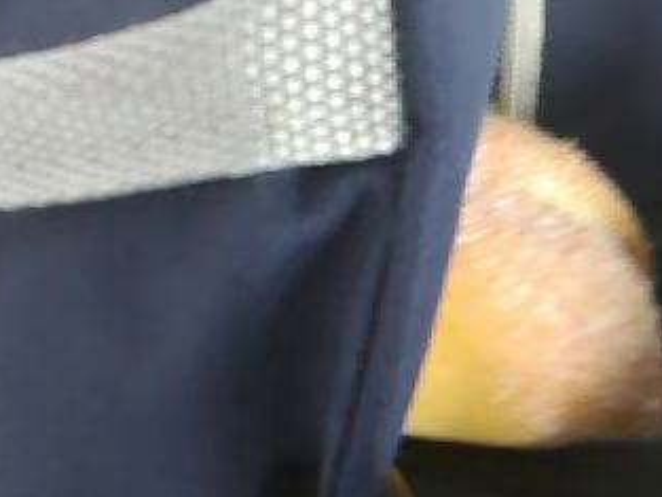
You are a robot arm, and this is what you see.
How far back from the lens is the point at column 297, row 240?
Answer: 10.3cm or so.
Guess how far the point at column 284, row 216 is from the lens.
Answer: The point at column 284, row 216 sits about 10.3cm away.
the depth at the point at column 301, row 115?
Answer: I'd estimate 9.6cm.
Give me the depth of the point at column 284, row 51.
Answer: Maybe 9.6cm.
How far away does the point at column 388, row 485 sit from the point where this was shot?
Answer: Around 10.6cm.
